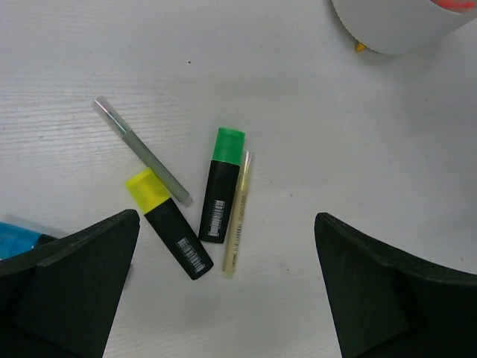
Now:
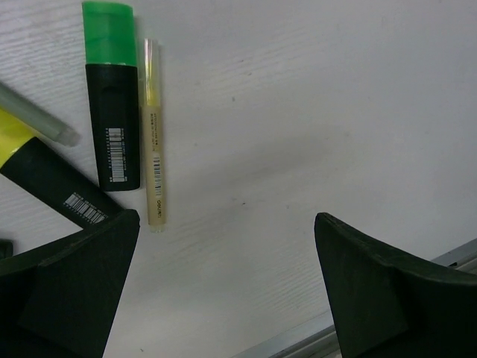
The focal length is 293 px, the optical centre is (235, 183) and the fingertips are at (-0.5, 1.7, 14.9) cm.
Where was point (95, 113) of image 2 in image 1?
[209, 189]
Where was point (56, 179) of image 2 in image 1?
[177, 226]
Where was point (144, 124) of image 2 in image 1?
[236, 201]
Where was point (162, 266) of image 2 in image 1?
[224, 306]
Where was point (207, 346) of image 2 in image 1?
out of view
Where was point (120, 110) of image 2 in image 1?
[226, 189]
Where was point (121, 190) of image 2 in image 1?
[212, 242]
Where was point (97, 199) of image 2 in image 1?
[196, 245]
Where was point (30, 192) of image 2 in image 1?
[157, 232]
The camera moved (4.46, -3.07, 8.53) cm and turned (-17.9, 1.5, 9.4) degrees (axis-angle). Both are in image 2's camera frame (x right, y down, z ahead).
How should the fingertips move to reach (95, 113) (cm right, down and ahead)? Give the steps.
Same point in image 1: (209, 189)
Lens distortion: small
Corrected for the turn = (209, 189) rotated by (17.9, -1.5, -9.4) degrees = (194, 100)
Parallax in x = 194 - 95 = 99 px
Pixels from centre = 194 - 235 = -41 px
Depth = (focal length * move right - pixels from centre * move ahead) / parallax = (293 * 4.46 - (-41) * 8.53) / 99 = (1306.78 - (-349.73)) / 99 = 1656.51 / 99 = 16.7 cm
Right of the camera ~ -8.2 cm
Down from the camera ~ -4.1 cm
Offset = (right, down, depth) - fingertips = (-8.2, -4.1, 16.7) - (-0.5, 1.7, 14.9) = (-7.7, -5.8, 1.8) cm
If I closed now, would that point be between the fingertips? no
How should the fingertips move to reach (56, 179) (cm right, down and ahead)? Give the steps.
Same point in image 1: (177, 226)
Lens distortion: small
Corrected for the turn = (177, 226) rotated by (17.9, -1.5, -9.4) degrees = (169, 144)
Parallax in x = 169 - 56 = 113 px
Pixels from centre = 169 - 235 = -66 px
Depth = (focal length * move right - pixels from centre * move ahead) / parallax = (293 * 4.46 - (-66) * 8.53) / 113 = (1306.78 - (-562.98)) / 113 = 1869.76 / 113 = 16.5 cm
Right of the camera ~ -10.3 cm
Down from the camera ~ -0.2 cm
Offset = (right, down, depth) - fingertips = (-10.3, -0.2, 16.5) - (-0.5, 1.7, 14.9) = (-9.8, -1.9, 1.6) cm
If I closed now, would that point be between the fingertips? no
